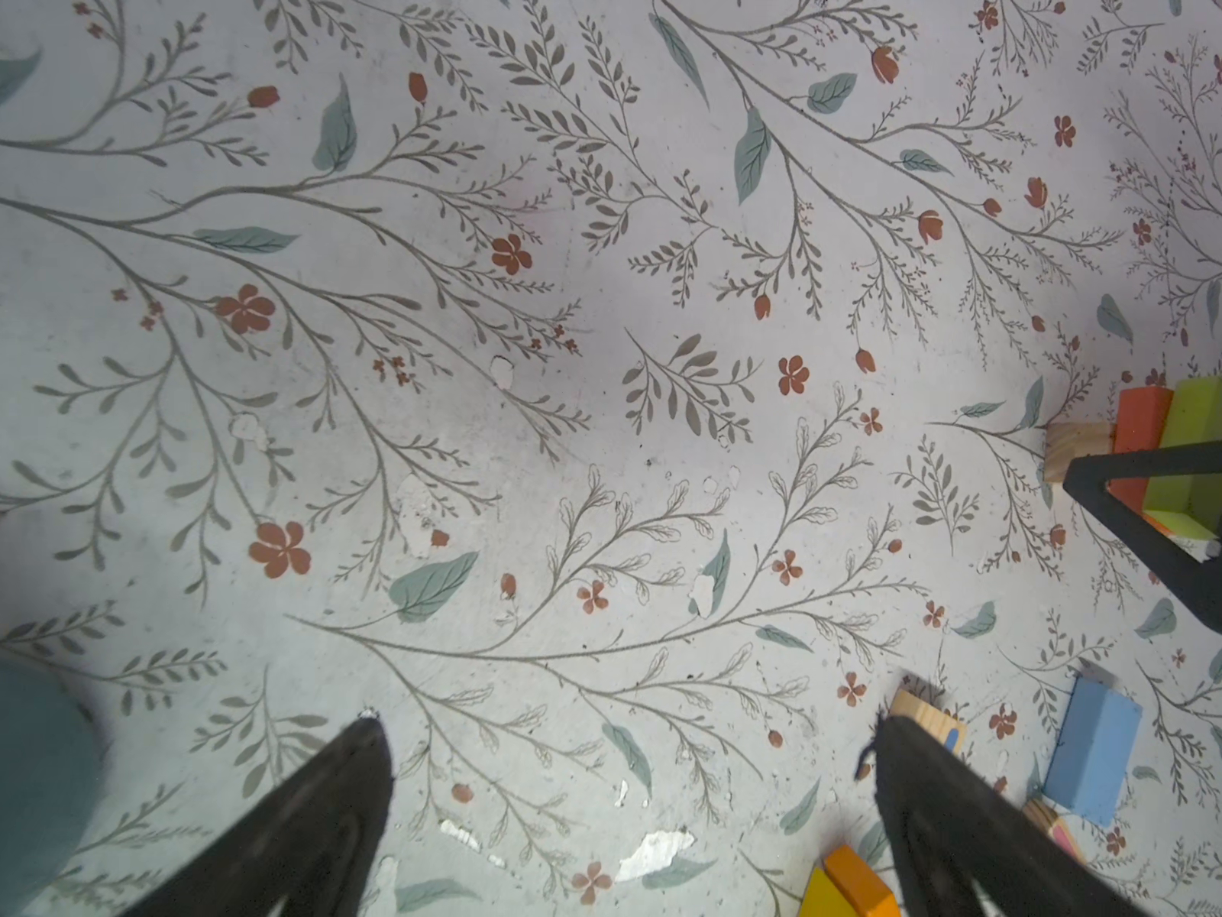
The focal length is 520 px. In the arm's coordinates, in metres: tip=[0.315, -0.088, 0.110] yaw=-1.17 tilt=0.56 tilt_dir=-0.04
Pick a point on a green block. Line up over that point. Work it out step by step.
Green block: at (1213, 412)
Spot straight below the gripper: (561, 604)
Offset right in the picture ~ 0.266 m
Offset up in the picture ~ 0.071 m
Picture right, in the arm's axes = (cos(yaw), sin(yaw)) = (cos(-1.17), sin(-1.17)) = (0.390, -0.921)
Picture up, in the arm's axes = (-sin(yaw), cos(yaw)) = (0.921, 0.390)
Move = offset right * picture right + offset up * picture up = 0.266 * (0.390, -0.921) + 0.071 * (0.921, 0.390) = (0.169, -0.217) m
Target = tip + move = (0.315, -0.088) + (0.169, -0.217) = (0.484, -0.305) m
Length of the move = sqrt(0.169**2 + (-0.217)**2) = 0.275 m
Lined up to begin with (within 0.02 m)? 0.275 >= 0.02, so no
